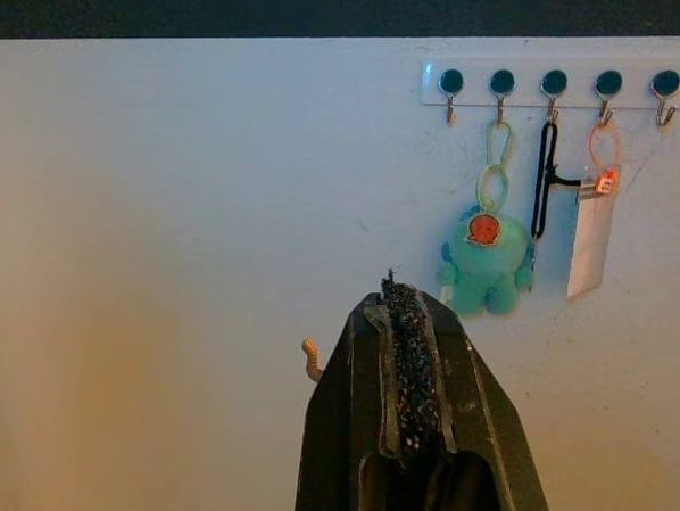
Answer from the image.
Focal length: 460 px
Input: What depth would a depth sensor at the camera report for the plush keychain @ (486, 261), in millimetres? A rough figure will do.
Output: 336 millimetres
Input: Please report the distance between the lens and the hook rack @ (554, 82). (in millimetres) A rough figure will do.
Output: 316 millimetres
Input: Report the depth value at the spot at pixel (637, 47). (in millimetres) A rough figure will do.
Output: 302 millimetres
Input: depth from camera for the spot at pixel (599, 33)
(in millimetres) A rough figure will do.
Output: 305 millimetres
Input: The spot at pixel (637, 47) to the plush keychain @ (486, 261), how far, in millimetres? A rough figure will do.
Output: 174 millimetres
Input: quick check: the spot at pixel (461, 31) or the spot at pixel (438, 410) closer to cam?
Output: The spot at pixel (438, 410)
Input: Checking: how far is the spot at pixel (654, 48) from my camera right now, in millimetres? A rough figure will do.
Output: 300 millimetres
Input: From where this photo was taken, how far away is the spot at pixel (374, 241), in millimetres? A rough figure will do.
Output: 379 millimetres
